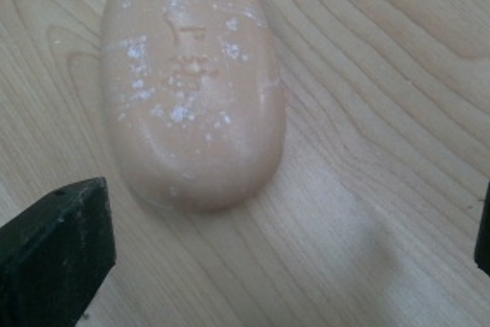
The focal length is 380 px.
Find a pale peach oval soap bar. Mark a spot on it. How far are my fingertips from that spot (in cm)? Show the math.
Where the fingertips would meet: pixel (293, 191), depth ≈ 11.2 cm
Pale peach oval soap bar: pixel (193, 88), depth ≈ 11.1 cm
Ahead = object depth - fingertip depth = 11.1 - 11.2 = -0.1 cm
Right of the fingertips ≈ -3.0 cm
Down from the fingertips ≈ -3.1 cm
Total distance = √(ahead² + right² + down²) = √((-0.1)² + (-3.0)² + (-3.1)²) = 4.3 cm
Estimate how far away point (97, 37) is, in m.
0.145
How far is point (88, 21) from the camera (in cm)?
14.6
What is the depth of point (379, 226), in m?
0.130
